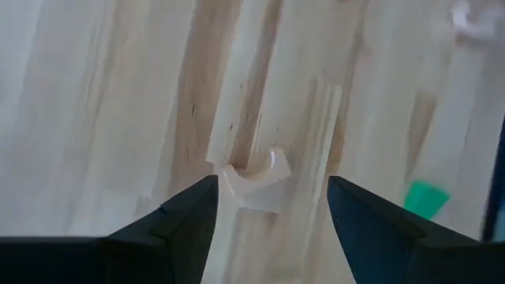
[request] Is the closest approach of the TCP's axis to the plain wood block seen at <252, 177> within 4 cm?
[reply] nope
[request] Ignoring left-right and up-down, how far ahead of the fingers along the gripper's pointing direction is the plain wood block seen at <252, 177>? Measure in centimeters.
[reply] 15 cm
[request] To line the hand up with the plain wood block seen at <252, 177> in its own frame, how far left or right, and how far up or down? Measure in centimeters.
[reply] left by 1 cm; down by 7 cm
